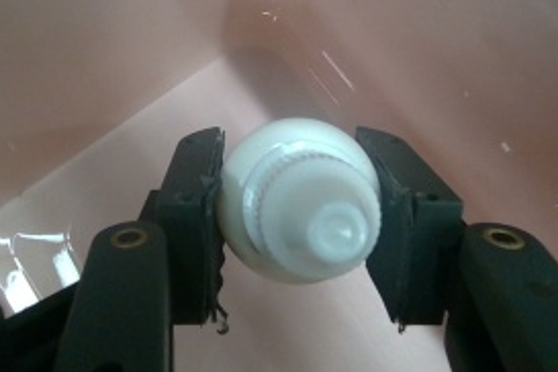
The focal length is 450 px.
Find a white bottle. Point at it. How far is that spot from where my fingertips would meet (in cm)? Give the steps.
Where the fingertips would meet: at (285, 164), depth ≈ 11.2 cm
White bottle: at (299, 199), depth ≈ 7.6 cm
Ahead = object depth − fingertip depth = 7.6 − 11.2 = -3.6 cm
Right of the fingertips ≈ -0.1 cm
Down from the fingertips ≈ 0.4 cm
Total distance = √(ahead² + right² + down²) = √((-3.6)² + (-0.1)² + 0.4²) = 3.6 cm
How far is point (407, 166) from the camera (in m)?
0.09
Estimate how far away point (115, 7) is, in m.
0.12
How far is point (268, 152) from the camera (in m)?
0.08
